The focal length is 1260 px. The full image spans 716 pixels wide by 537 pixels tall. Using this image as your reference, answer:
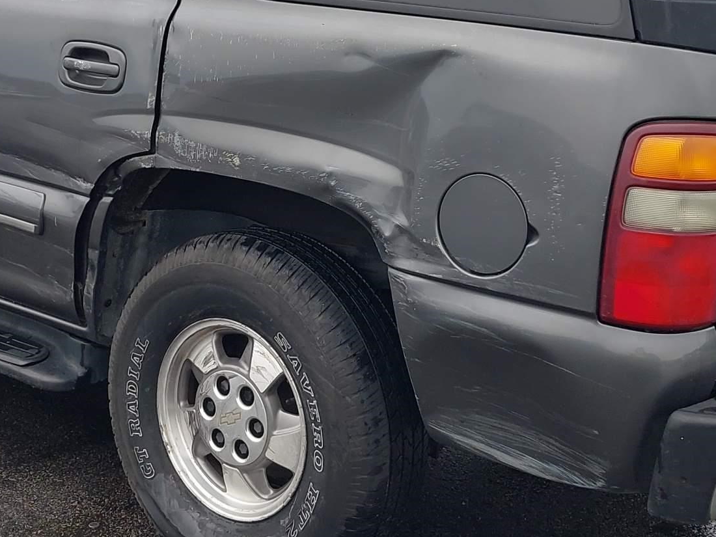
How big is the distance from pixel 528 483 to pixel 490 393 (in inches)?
50.1

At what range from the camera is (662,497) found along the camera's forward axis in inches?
98.0

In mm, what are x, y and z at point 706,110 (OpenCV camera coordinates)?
(633, -289, 2332)

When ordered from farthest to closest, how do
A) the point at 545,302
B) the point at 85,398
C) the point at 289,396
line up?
1. the point at 85,398
2. the point at 289,396
3. the point at 545,302

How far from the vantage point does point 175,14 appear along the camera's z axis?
295 centimetres

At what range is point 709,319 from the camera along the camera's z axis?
245 cm

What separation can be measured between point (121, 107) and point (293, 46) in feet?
1.71

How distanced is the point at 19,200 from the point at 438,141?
1278 mm

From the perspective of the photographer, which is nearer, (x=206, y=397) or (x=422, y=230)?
(x=422, y=230)

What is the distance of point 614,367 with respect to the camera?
2418 mm

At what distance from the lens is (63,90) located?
312 centimetres

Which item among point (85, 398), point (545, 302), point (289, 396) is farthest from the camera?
point (85, 398)

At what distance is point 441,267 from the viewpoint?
8.44 ft

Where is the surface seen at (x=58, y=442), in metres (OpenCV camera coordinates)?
(-0.91, 0.53, 3.82)

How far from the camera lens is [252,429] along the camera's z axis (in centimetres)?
299

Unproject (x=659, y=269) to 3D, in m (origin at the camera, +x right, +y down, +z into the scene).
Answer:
(0.55, 0.00, 2.38)

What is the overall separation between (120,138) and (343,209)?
657 mm

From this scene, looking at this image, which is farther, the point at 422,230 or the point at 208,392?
the point at 208,392

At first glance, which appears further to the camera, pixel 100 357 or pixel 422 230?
pixel 100 357

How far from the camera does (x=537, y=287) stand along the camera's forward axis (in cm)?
247

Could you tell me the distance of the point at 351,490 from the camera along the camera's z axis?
276cm

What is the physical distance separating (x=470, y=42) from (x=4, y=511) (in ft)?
5.93

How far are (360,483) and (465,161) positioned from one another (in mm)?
747
